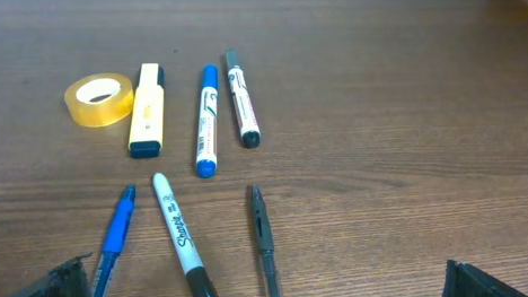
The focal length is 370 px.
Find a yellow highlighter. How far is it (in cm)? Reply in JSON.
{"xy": [147, 115], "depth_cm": 31.0}
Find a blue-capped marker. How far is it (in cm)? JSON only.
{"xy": [208, 108], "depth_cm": 32.4}
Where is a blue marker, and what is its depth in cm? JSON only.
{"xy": [117, 233], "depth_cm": 24.0}
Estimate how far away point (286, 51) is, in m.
0.431
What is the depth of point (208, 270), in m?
0.236
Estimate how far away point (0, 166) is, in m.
0.281
